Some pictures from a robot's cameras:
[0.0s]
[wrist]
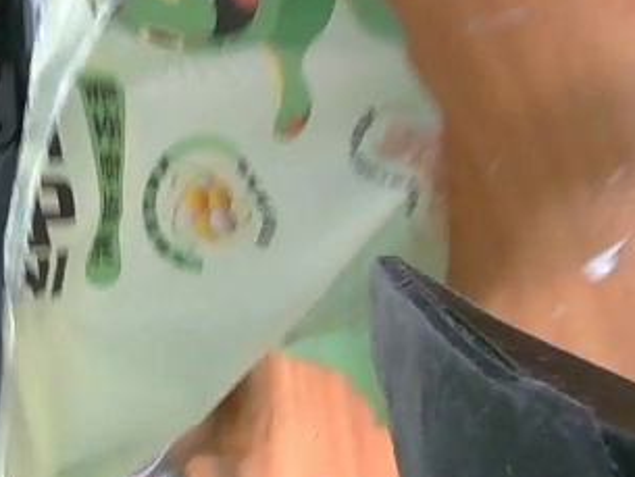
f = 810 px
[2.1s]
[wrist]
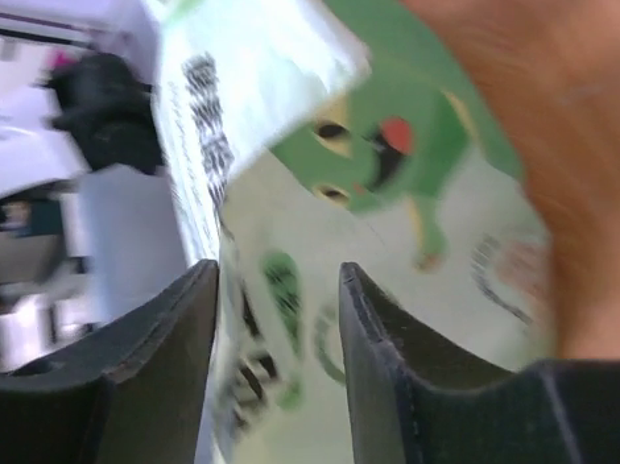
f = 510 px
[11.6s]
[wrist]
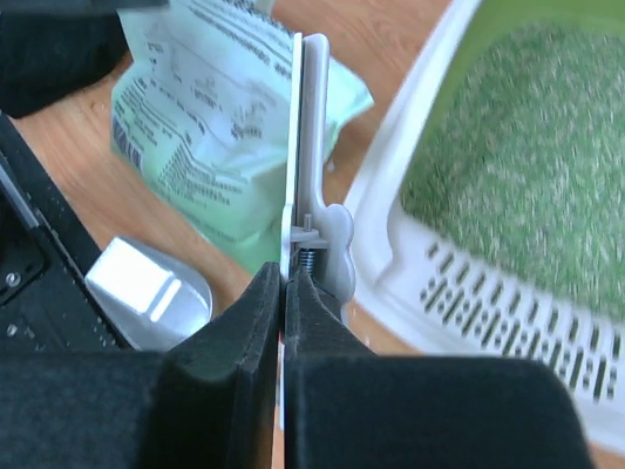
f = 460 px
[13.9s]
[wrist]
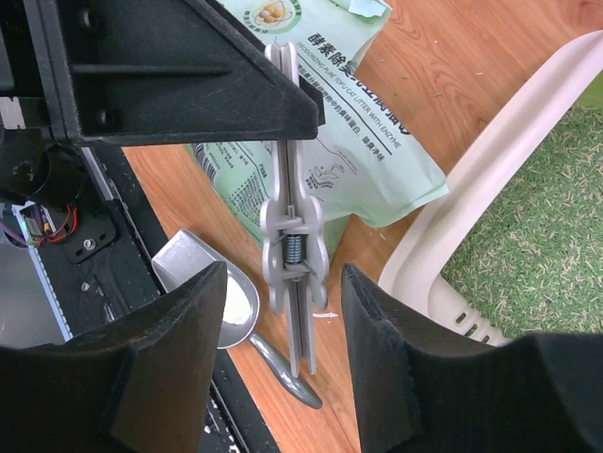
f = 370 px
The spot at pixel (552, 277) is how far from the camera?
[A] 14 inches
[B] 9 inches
[A] 14 inches
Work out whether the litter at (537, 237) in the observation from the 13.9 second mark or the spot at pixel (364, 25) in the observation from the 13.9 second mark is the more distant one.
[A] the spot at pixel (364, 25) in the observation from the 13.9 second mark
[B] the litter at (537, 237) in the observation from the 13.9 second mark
[B] the litter at (537, 237) in the observation from the 13.9 second mark
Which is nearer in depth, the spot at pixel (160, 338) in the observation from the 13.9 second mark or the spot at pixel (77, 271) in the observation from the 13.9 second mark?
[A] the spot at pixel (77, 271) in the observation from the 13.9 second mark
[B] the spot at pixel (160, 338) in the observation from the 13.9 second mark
[B] the spot at pixel (160, 338) in the observation from the 13.9 second mark
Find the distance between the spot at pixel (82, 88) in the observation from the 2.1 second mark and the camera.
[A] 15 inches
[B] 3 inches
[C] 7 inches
[A] 15 inches
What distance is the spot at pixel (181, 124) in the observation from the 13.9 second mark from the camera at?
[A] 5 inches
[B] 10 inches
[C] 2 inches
[A] 5 inches
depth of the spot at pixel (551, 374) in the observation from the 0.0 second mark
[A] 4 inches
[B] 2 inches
[A] 4 inches
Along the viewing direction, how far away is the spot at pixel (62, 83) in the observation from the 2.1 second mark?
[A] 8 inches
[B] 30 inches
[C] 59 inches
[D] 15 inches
[D] 15 inches
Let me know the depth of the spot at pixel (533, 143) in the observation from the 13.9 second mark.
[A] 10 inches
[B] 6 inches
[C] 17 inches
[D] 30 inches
[A] 10 inches
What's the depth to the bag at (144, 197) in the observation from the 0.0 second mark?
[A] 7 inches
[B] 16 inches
[A] 7 inches
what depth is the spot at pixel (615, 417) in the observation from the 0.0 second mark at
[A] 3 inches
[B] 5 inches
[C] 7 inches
[A] 3 inches
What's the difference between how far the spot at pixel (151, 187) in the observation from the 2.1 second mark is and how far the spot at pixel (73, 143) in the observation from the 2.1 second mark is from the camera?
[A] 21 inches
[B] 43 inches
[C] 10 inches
[C] 10 inches
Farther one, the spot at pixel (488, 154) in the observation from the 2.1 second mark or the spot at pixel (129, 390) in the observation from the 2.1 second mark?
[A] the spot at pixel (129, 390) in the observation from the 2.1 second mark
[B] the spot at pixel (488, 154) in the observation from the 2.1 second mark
[B] the spot at pixel (488, 154) in the observation from the 2.1 second mark
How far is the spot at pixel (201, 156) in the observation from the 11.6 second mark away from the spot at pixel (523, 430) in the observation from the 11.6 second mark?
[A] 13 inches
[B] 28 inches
[A] 13 inches
